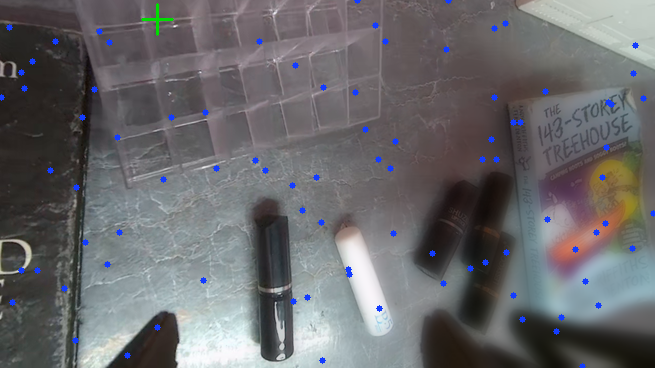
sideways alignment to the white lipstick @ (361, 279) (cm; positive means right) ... 4.2
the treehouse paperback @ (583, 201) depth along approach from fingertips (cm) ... 19.7
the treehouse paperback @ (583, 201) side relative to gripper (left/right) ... right
